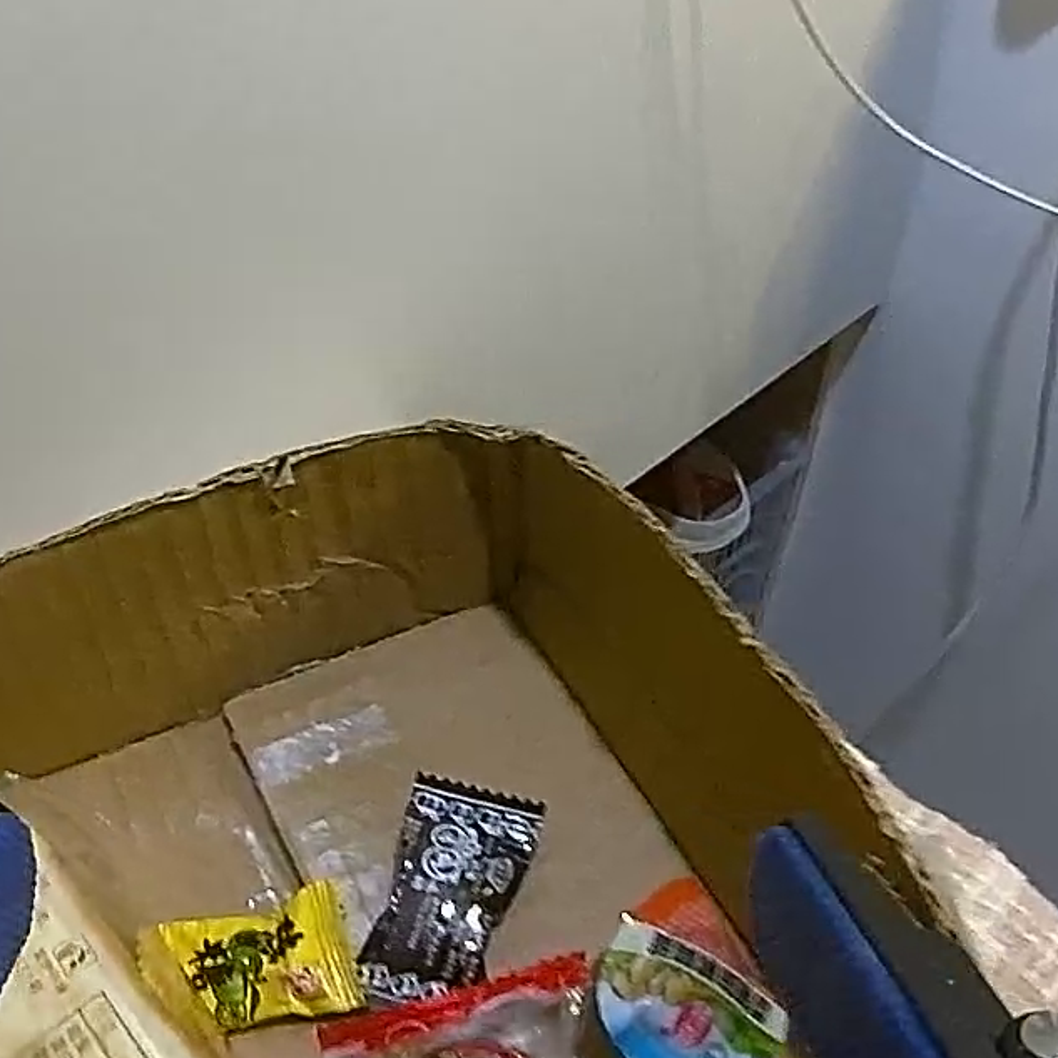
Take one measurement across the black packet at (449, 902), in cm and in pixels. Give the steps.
Actual size ≈ 2.4 cm
Endpoints: (390, 883), (501, 920)
Size in the image = √((501 - 390)² + (920 - 883)²) = 117 px
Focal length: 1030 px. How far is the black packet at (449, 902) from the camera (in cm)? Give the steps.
Depth = focal length × actual size / size in the image = 1030 × 2.4 / 117 = 21.1 cm
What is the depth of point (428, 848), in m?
0.206
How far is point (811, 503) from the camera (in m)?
0.734
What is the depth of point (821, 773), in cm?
16.7
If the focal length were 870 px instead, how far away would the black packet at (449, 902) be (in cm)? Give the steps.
Depth = focal length × actual size / size in the image = 870 × 2.4 / 117 = 17.8 cm
